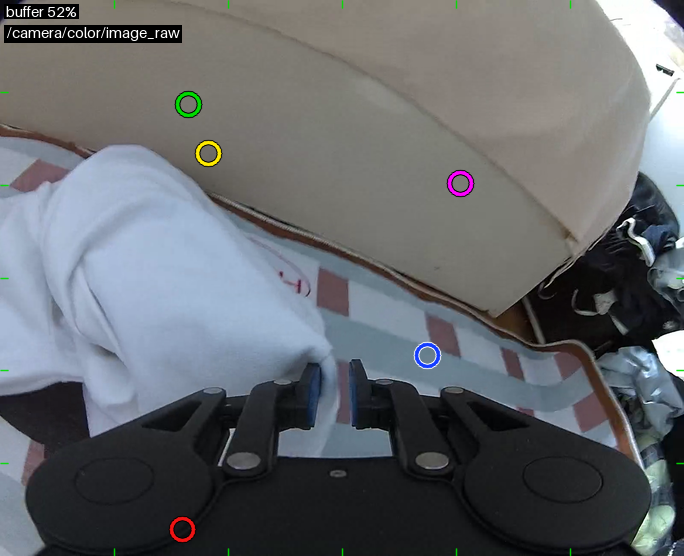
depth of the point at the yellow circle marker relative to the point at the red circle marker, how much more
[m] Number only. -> 0.305
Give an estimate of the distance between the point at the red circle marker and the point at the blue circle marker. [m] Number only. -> 0.351
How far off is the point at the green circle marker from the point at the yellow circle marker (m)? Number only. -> 0.071
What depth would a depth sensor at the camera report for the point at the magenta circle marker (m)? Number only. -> 0.363
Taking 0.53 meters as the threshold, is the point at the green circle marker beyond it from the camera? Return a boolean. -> False
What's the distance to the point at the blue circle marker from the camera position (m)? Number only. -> 0.357
